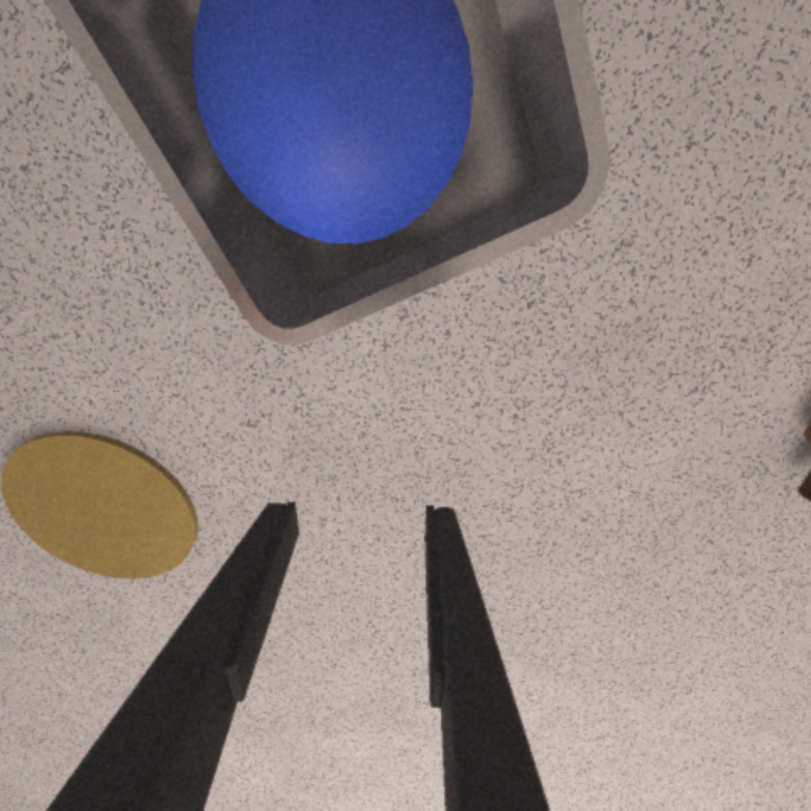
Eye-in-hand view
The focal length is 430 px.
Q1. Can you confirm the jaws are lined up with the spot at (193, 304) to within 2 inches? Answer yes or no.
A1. No

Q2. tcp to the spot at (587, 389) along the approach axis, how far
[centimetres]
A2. 9.3

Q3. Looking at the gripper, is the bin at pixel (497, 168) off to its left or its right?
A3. right

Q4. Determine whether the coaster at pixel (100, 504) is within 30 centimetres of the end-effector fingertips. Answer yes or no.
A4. Yes

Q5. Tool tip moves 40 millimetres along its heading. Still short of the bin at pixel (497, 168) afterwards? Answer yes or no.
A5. Yes

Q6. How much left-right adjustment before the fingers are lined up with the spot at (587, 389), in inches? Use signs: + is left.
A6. -3.4

